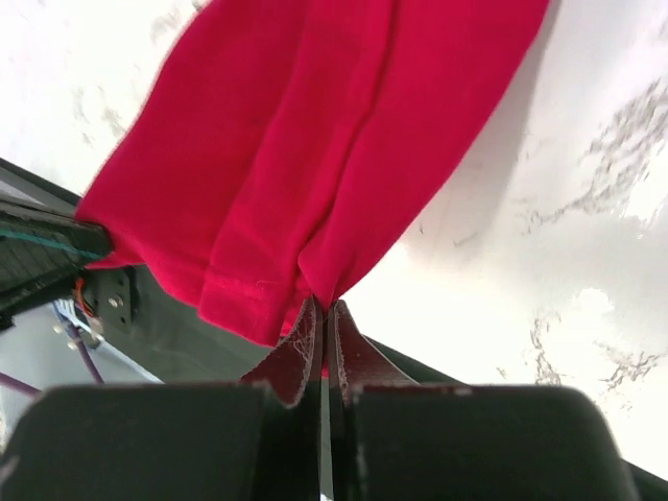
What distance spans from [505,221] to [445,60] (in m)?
0.077

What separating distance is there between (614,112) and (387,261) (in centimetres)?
12.1

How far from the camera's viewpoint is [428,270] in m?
0.215

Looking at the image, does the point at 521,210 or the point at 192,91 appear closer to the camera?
the point at 192,91

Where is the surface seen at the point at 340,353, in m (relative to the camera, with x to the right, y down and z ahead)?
(0.002, 0.023, 0.093)

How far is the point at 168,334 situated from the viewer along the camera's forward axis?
352 millimetres

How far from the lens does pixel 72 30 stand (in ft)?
0.998

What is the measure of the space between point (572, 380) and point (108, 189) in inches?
8.88

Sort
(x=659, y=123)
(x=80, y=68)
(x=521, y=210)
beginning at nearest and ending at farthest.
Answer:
1. (x=659, y=123)
2. (x=521, y=210)
3. (x=80, y=68)

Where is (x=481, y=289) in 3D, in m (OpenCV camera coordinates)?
(0.075, 0.019, 0.204)

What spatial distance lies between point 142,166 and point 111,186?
0.048 feet

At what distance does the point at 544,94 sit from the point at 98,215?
18.9 cm

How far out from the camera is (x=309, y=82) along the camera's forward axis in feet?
0.545

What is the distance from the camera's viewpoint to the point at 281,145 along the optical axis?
161 millimetres

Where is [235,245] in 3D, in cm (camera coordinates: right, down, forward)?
(-3.7, -0.2, 15.7)

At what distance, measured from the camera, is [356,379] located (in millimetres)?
78

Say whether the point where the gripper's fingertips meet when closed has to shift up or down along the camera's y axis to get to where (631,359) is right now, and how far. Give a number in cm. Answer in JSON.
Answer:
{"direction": "down", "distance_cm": 2.7}

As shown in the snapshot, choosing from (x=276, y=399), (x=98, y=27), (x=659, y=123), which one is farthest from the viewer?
(x=98, y=27)

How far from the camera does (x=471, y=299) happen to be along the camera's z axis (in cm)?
20.8

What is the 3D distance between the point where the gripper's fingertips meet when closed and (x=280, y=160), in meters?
0.061

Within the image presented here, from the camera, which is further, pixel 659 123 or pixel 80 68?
pixel 80 68

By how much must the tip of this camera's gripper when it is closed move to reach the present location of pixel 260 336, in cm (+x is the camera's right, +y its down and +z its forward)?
(-2.5, 1.1, 0.6)

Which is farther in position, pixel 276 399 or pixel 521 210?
pixel 521 210

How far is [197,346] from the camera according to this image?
0.337 meters

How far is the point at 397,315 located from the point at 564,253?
3.64 inches

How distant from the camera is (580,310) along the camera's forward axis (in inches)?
7.19

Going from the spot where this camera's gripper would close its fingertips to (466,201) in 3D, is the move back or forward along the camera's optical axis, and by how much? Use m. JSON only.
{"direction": "forward", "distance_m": 0.046}
